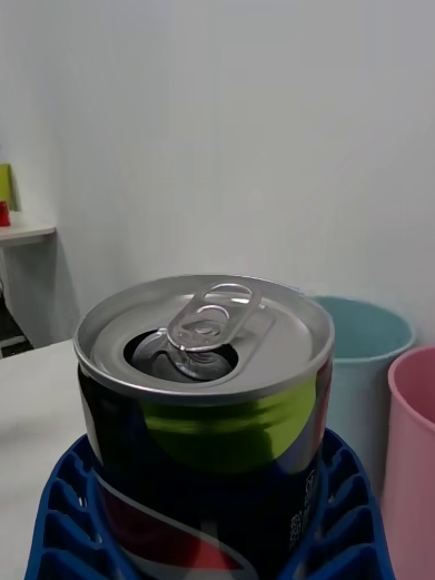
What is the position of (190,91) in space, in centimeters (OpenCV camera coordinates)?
(-4.4, -33.0, 72.0)

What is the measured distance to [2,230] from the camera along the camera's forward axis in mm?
1532

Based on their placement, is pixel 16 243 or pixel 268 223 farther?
pixel 16 243

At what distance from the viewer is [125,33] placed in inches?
33.40

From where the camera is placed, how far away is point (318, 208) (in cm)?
55.7

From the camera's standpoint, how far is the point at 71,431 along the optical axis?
0.65 meters

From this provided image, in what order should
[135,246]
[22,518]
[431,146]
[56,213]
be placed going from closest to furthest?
[431,146], [22,518], [135,246], [56,213]

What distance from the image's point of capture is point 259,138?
615mm

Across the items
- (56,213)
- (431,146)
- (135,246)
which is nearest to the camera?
(431,146)

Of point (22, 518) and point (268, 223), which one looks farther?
point (268, 223)

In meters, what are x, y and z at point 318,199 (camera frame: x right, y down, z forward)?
(0.127, -0.114, 0.554)

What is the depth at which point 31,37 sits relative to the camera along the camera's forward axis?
4.192ft

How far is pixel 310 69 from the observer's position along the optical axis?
518mm

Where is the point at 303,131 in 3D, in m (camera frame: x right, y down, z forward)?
(0.107, -0.198, 0.548)

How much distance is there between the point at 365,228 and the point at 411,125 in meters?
0.12

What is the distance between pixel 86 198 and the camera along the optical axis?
122.0 cm

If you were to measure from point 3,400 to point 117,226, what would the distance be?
0.52 metres

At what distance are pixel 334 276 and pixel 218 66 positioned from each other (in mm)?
362

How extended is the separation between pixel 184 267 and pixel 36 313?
4.751 ft

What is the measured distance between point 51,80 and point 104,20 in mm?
398

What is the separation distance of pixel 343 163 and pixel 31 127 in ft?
4.32

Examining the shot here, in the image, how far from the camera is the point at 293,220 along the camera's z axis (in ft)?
1.96

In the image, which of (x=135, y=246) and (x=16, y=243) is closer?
(x=135, y=246)
